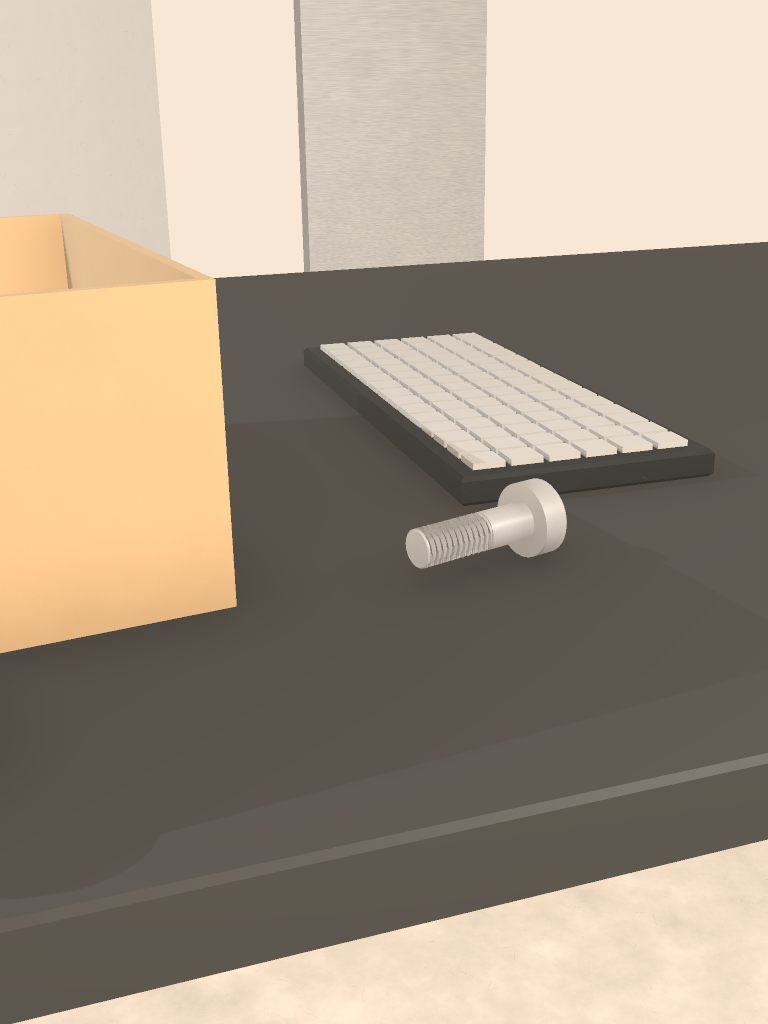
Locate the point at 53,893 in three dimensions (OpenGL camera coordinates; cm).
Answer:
(-7.9, -9.1, -27.8)

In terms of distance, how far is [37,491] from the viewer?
0.39 m

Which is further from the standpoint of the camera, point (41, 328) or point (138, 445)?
point (138, 445)

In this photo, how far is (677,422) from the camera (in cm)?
65.5

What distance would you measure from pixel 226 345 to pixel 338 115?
1305 millimetres

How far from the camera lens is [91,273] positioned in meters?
0.56

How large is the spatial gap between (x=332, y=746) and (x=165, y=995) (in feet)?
3.19

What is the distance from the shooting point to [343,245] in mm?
2123

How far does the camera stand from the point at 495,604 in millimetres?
429

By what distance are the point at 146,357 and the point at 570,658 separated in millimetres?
173

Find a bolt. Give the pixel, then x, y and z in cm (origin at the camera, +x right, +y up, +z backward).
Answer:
[510, 523], at (4.9, -0.4, -45.5)

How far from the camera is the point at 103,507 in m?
0.40

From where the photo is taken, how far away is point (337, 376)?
0.72m

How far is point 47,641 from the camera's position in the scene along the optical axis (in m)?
0.40

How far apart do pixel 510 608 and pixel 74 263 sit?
30.8cm

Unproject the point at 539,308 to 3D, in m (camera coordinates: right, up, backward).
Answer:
(0.133, 0.173, -0.995)

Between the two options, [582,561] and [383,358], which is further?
[383,358]

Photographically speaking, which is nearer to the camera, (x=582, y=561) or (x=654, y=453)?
(x=582, y=561)
